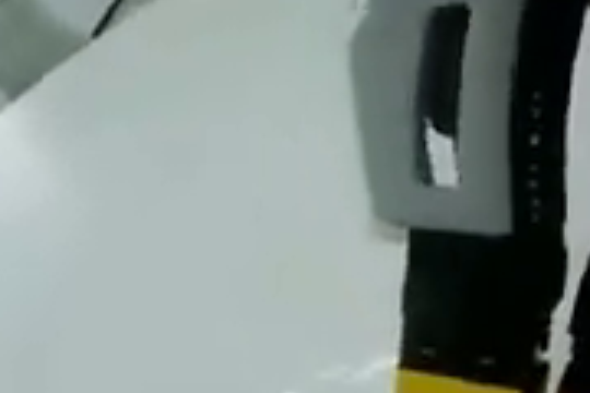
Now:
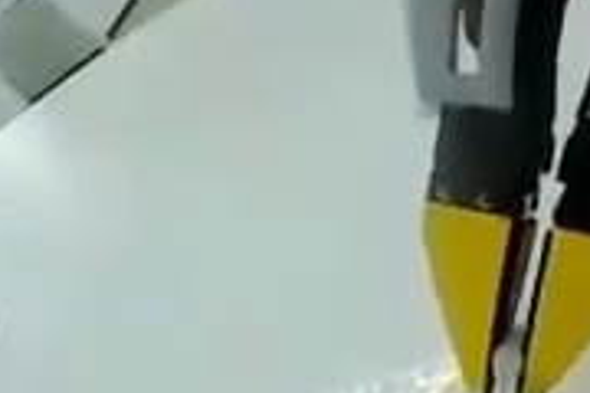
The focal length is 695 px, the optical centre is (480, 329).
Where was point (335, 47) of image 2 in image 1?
[308, 47]
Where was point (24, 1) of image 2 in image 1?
[10, 0]
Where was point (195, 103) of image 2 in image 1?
[164, 106]
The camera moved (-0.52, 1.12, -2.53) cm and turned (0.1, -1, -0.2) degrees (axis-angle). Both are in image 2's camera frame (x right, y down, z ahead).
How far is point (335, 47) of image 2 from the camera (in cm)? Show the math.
In image 1: (308, 47)
Lens distortion: too large to triangulate
Depth ≈ 46.7 cm
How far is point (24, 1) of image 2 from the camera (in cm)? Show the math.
In image 1: (10, 0)
Lens distortion: too large to triangulate
Depth ≈ 300.1 cm
